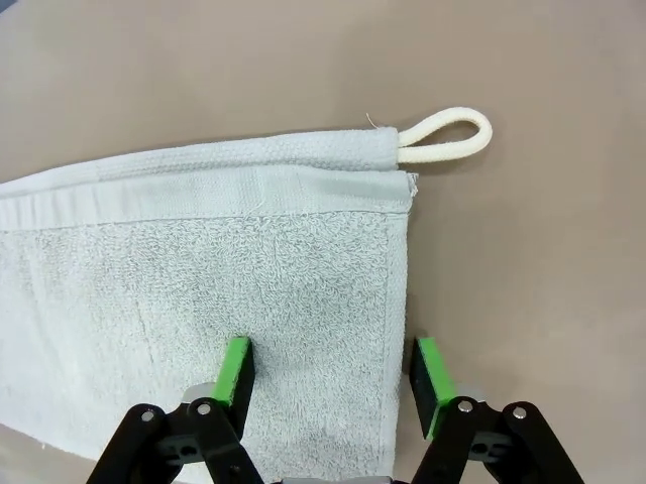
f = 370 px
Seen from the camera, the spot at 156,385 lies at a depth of 16.4 cm.
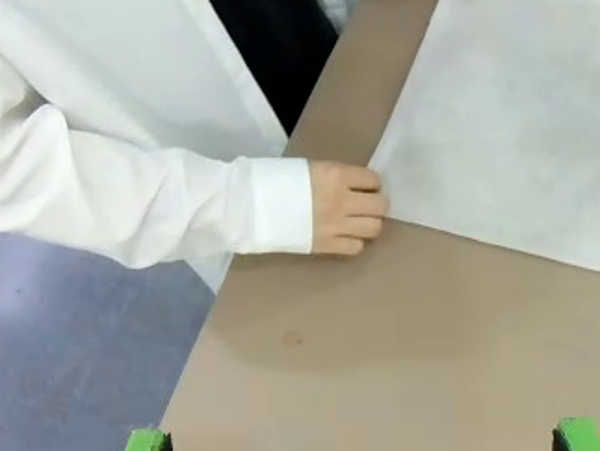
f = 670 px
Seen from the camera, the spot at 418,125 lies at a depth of 72.3 cm.
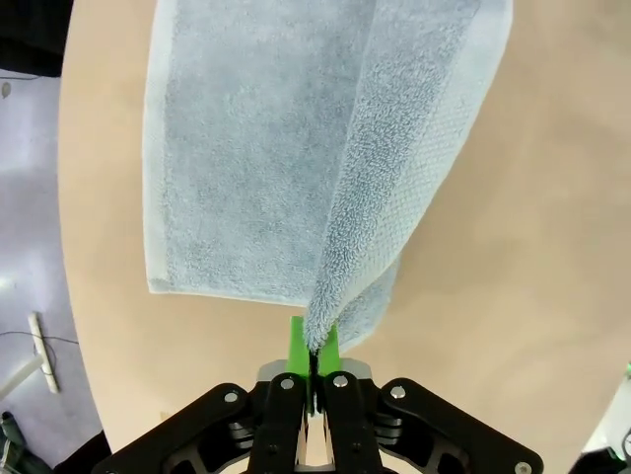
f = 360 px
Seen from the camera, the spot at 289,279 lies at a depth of 26.6 cm.
